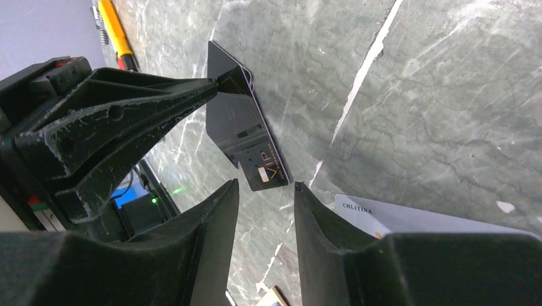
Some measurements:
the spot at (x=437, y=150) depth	103 mm.
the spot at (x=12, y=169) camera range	117 mm.
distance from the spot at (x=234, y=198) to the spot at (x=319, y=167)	54 mm.
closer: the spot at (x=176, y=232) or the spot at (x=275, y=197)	The spot at (x=176, y=232).
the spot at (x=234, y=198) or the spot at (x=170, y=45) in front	The spot at (x=234, y=198).
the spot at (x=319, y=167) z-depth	159 mm.
